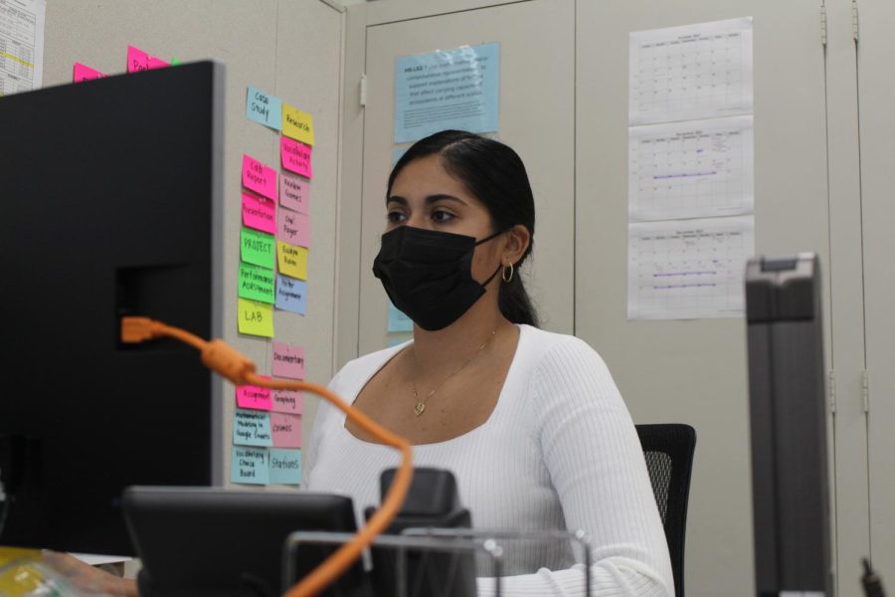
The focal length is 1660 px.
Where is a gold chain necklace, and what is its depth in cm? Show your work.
Pixel: (414, 382)
Opposite edges: (414, 401), (496, 331)
Span in pixels = sqrt((496 - 414)^2 + (401 - 331)^2) = 108 px
Actual span: about 12.0 cm
Distance = focal length * actual span / span in pixels = 1660 * 12.0 / 108 = 184.4 cm
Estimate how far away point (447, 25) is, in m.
2.65
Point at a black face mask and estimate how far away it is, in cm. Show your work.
Pixel: (430, 274)
Opposite edges: (381, 248), (477, 299)
Span in pixels = sqrt((477 - 381)^2 + (299 - 248)^2) = 109 px
Actual span: about 12.2 cm
Distance = focal length * actual span / span in pixels = 1660 * 12.2 / 109 = 185.8 cm
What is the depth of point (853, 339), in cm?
227.3
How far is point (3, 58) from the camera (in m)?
1.97
